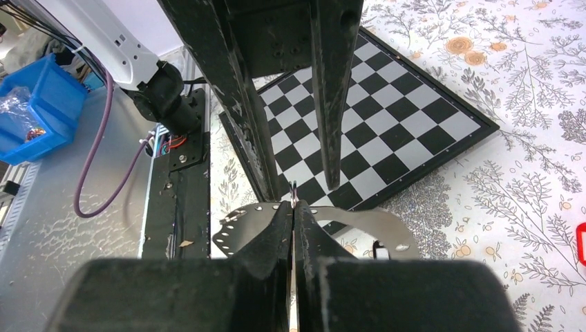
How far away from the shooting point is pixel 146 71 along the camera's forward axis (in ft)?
1.505

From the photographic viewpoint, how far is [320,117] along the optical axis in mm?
139

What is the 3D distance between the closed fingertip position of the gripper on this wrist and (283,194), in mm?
277

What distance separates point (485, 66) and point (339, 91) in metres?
0.431

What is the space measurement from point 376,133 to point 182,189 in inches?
13.22

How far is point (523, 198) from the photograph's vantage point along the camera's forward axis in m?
0.342

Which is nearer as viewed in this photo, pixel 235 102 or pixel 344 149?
pixel 235 102

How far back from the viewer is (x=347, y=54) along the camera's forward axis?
0.127m

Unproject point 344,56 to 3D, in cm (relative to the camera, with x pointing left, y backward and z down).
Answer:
(-2.1, -12.7, -4.8)

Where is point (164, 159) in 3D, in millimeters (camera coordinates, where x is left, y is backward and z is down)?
(252, -572, -19)

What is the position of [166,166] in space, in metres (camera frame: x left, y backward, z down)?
(0.243, -0.559, -0.006)

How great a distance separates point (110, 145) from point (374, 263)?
2.481 feet

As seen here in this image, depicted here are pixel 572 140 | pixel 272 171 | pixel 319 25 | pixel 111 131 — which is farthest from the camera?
pixel 111 131

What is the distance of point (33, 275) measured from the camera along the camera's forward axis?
53.2 centimetres

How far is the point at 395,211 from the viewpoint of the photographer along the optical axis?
383 millimetres

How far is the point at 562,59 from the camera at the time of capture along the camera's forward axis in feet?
1.358

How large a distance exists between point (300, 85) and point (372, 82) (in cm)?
12.5

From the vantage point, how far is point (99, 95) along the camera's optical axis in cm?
78.7

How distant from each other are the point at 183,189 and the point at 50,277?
0.281 metres

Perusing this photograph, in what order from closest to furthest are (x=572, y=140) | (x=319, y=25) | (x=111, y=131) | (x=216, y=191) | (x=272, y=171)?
(x=319, y=25)
(x=272, y=171)
(x=572, y=140)
(x=216, y=191)
(x=111, y=131)

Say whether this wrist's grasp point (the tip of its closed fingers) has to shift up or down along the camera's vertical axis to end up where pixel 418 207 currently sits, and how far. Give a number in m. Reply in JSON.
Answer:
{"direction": "down", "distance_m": 0.030}

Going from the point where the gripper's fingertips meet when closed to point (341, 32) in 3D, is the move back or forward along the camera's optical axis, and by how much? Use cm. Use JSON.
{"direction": "back", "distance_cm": 2.7}

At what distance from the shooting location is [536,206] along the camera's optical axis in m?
0.333

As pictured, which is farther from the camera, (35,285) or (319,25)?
(35,285)

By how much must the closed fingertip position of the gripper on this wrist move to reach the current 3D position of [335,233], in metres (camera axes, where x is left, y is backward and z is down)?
(-0.052, -0.240, 0.065)

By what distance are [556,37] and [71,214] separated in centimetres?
88.4
